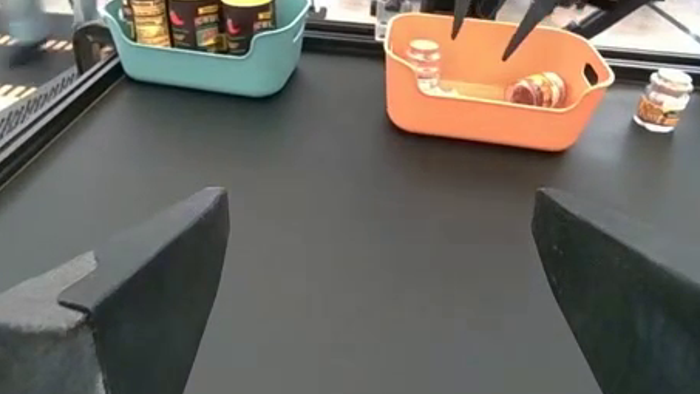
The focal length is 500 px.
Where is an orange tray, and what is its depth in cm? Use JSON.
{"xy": [470, 116], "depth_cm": 46.3}
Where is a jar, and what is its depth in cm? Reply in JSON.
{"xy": [665, 96], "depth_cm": 50.5}
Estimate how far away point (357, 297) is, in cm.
32.0
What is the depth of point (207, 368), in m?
0.273
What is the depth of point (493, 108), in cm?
45.4
